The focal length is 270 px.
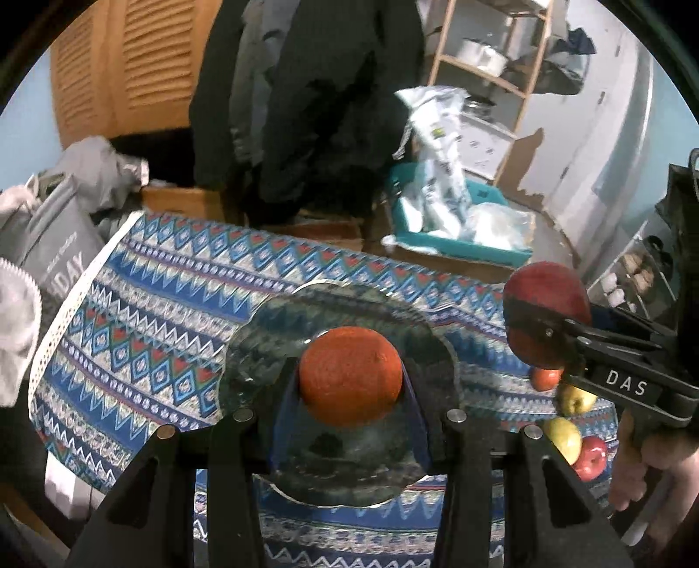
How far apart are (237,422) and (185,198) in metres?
0.827

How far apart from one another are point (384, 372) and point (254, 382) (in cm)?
22.7

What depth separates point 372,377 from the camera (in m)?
0.097

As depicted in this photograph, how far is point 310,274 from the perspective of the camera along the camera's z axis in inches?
14.28

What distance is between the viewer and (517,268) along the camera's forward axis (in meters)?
0.564

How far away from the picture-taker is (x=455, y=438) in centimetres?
6.6

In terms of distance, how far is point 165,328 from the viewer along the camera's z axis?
0.948 ft

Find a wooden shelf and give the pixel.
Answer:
(488, 76)

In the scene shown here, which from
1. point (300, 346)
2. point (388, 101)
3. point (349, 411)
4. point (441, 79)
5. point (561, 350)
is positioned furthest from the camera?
point (441, 79)

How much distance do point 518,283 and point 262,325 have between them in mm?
279

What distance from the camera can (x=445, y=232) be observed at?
0.549m

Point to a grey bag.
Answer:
(57,249)

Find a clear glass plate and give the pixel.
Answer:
(280, 332)

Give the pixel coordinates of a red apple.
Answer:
[592,457]

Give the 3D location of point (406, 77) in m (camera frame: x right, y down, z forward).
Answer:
(0.125, -0.464, 0.426)

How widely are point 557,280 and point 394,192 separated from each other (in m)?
0.478

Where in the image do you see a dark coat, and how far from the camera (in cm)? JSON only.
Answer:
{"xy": [315, 101], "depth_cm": 37.6}

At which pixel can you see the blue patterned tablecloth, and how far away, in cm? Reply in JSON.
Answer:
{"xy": [144, 332], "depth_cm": 27.6}

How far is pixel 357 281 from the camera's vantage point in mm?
369

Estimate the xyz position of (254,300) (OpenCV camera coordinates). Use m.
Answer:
(-0.122, 0.007, 0.338)

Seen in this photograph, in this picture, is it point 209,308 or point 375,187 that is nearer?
point 209,308

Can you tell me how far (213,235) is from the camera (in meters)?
0.366

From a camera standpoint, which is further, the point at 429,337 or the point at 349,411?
the point at 429,337
